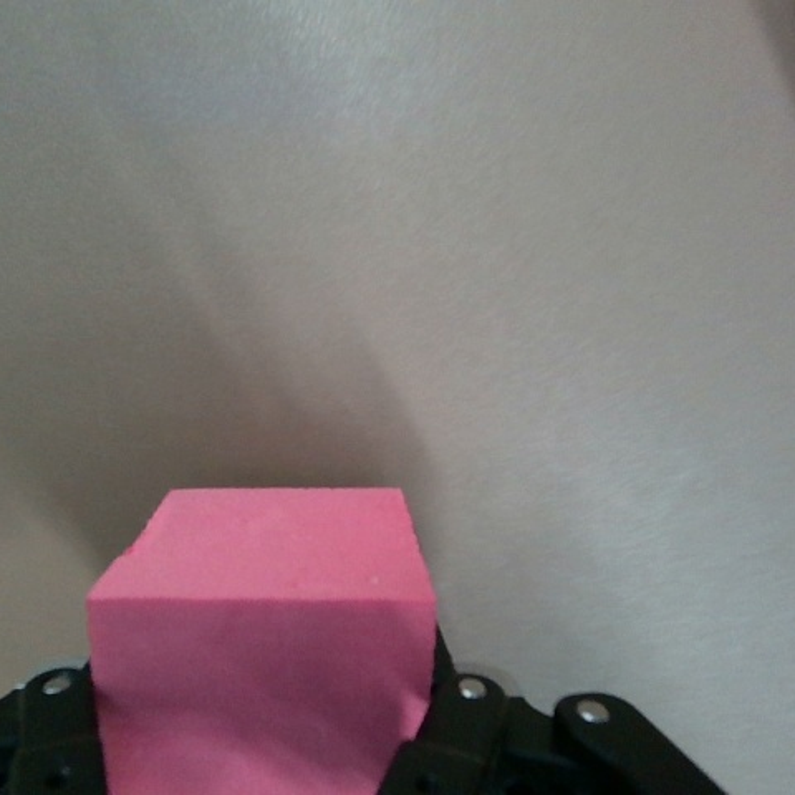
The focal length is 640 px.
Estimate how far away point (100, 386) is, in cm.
17.4
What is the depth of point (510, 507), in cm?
17.0
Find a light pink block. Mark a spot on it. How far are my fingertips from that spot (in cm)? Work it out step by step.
Where the fingertips would meet: at (282, 647), depth ≈ 16.4 cm
Light pink block: at (264, 621), depth ≈ 10.8 cm
Ahead = object depth − fingertip depth = 10.8 − 16.4 = -5.6 cm
Right of the fingertips ≈ 0.0 cm
Down from the fingertips ≈ -2.6 cm
Distance = √(ahead² + right² + down²) = √((-5.6)² + 0.0² + (-2.6)²) = 6.2 cm
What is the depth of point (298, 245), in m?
0.163
